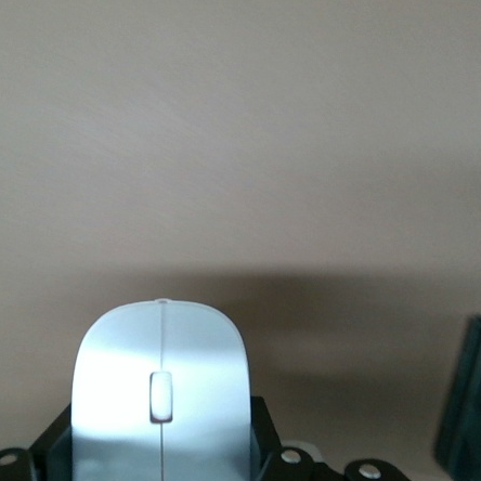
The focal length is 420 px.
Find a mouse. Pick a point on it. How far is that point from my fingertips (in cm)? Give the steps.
Where the fingertips would meet: pixel (166, 417), depth ≈ 16.4 cm
Mouse: pixel (161, 378), depth ≈ 13.1 cm
Ahead = object depth − fingertip depth = 13.1 − 16.4 = -3.3 cm
Right of the fingertips ≈ 0.1 cm
Down from the fingertips ≈ -2.5 cm
Straight-line distance = √(ahead² + right² + down²) = √((-3.3)² + 0.1² + (-2.5)²) = 4.1 cm
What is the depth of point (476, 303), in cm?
21.4
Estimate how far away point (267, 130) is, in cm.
20.8
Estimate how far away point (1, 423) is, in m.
0.232
